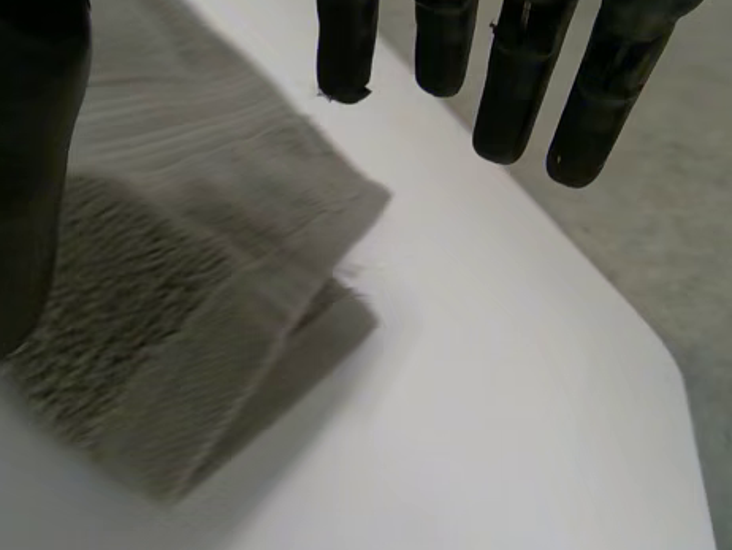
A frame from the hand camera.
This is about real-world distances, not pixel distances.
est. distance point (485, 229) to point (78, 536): 37 centimeters
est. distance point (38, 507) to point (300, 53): 40 centimeters
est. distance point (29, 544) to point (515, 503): 19 centimeters
